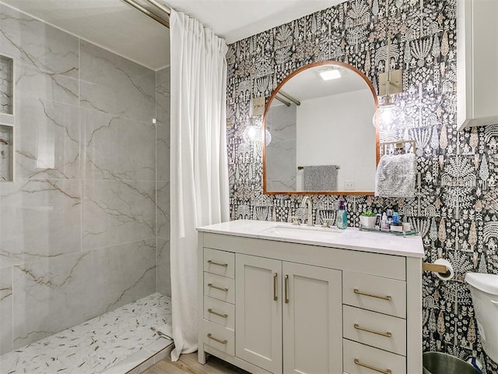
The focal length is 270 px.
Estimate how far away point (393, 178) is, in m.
1.550
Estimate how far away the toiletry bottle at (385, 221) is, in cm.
161.3
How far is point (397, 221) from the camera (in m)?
1.560
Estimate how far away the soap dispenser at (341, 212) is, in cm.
175.7
